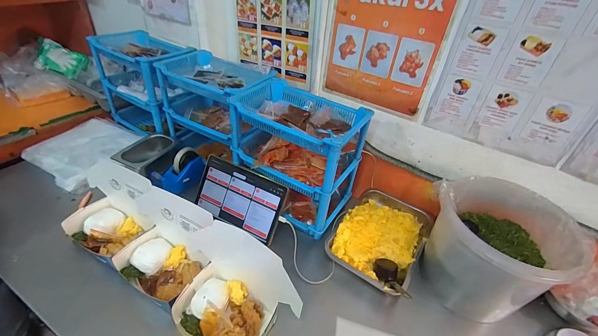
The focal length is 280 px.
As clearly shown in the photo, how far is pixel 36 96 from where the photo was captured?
1188 mm

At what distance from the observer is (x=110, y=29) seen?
4.345ft

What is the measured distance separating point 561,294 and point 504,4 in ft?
2.020

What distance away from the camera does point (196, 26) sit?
0.904m

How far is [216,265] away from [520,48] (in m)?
0.782

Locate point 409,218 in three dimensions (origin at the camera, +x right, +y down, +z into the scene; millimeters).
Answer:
(303, 139, 780)

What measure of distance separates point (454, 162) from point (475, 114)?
13.6 centimetres

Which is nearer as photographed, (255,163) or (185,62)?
(255,163)

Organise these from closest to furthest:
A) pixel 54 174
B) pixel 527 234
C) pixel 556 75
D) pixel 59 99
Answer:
pixel 556 75 < pixel 527 234 < pixel 54 174 < pixel 59 99

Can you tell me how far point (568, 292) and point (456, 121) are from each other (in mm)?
430

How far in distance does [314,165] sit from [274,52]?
15.76 inches

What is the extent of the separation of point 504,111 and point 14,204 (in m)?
1.352

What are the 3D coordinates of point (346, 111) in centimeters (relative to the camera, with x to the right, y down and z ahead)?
(12.0, -14.3, 71.9)

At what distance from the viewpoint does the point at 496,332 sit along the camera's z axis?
25.46 inches

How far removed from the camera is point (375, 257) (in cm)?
70.0

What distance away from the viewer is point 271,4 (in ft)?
2.689

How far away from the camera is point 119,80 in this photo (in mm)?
1227

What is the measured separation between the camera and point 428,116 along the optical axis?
733mm

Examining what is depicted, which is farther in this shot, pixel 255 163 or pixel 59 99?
pixel 59 99

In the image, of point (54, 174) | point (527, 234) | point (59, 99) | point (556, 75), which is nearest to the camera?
point (556, 75)

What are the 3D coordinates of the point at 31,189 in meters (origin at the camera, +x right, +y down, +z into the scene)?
(-0.821, 0.066, 0.869)

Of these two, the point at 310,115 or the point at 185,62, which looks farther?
the point at 185,62

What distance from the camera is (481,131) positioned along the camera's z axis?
68.1cm
